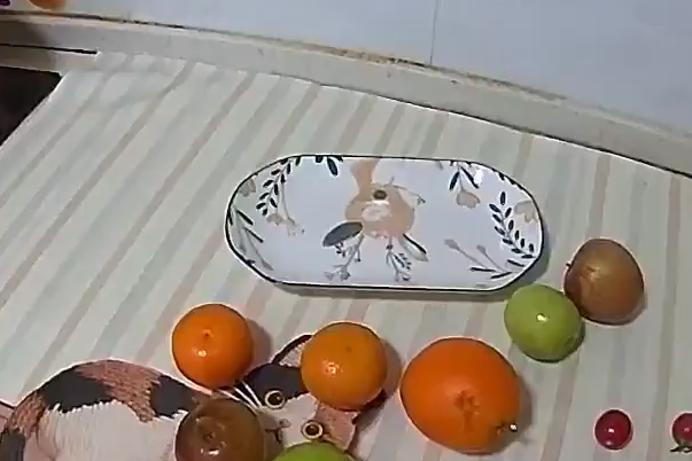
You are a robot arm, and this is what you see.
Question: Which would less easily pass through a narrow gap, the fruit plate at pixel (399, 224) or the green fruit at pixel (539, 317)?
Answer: The fruit plate.

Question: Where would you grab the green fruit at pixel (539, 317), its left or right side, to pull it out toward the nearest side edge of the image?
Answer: Right.

